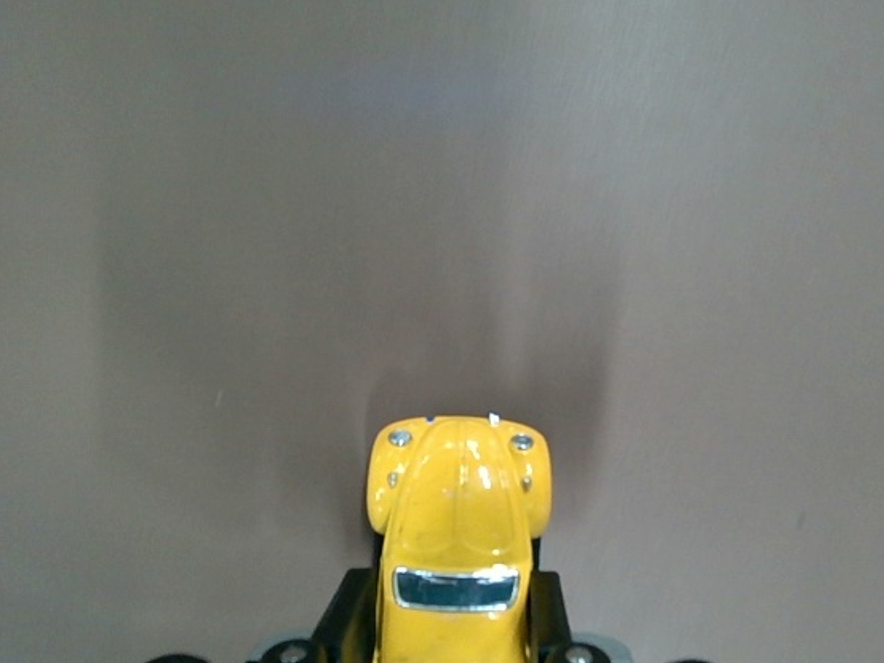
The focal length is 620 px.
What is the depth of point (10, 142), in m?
0.163
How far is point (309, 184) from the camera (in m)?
0.166
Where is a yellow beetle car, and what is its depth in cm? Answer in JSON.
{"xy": [457, 483], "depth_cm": 14.4}
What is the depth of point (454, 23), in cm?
16.3
